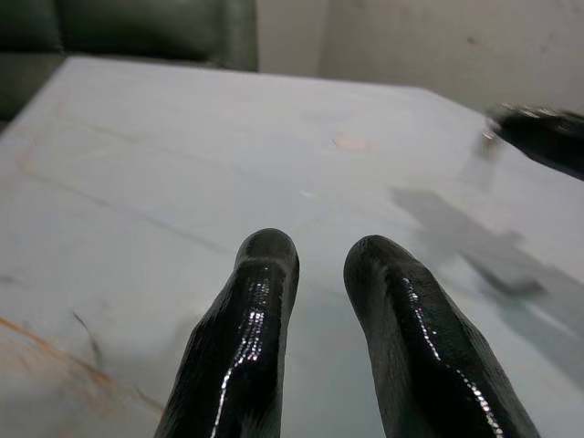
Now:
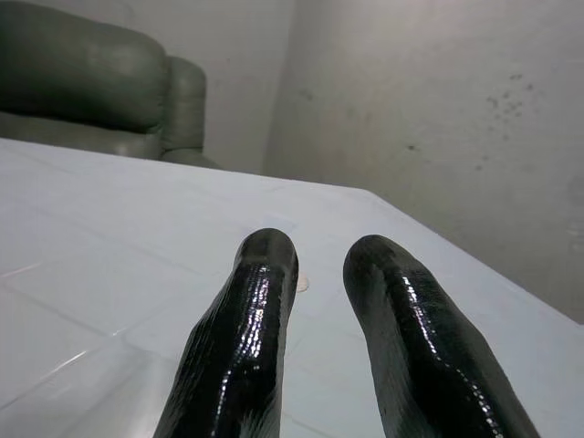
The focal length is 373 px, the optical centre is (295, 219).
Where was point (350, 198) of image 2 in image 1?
[404, 95]
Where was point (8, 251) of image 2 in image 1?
[124, 126]
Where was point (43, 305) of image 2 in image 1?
[157, 154]
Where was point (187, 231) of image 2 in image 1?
[254, 116]
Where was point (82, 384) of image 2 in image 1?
[194, 192]
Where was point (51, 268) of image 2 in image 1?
[156, 136]
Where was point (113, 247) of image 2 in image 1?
[198, 125]
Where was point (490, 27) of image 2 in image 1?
out of view
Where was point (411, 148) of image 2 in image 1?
[472, 41]
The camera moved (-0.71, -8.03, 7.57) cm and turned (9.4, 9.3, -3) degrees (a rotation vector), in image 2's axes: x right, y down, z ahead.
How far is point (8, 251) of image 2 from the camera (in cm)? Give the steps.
Same point in image 1: (124, 126)
Lens distortion: small
Without the rotation = (124, 126) rotated by (-9.4, -9.3, 3) degrees = (55, 173)
Disparity in y = 173 - 251 = -78 px
Pixels from centre = 173 - 219 = -46 px
Depth = (focal length × move down - pixels from centre × move ahead) / disparity = (373 × (-8.03) - (-46) × 7.57) / (-78) = (-2995.19 - (-348.22)) / (-78) = -2646.97 / (-78) = 33.9 cm
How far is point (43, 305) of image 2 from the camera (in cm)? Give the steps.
Same point in image 1: (157, 154)
Lens distortion: small
Without the rotation = (157, 154) rotated by (-9.4, -9.3, 3) degrees = (89, 204)
Disparity in y = 204 - 305 = -101 px
Pixels from centre = 204 - 219 = -15 px
Depth = (focal length × move down - pixels from centre × move ahead) / disparity = (373 × (-8.03) - (-15) × 7.57) / (-101) = (-2995.19 - (-113.55)) / (-101) = -2881.64 / (-101) = 28.5 cm
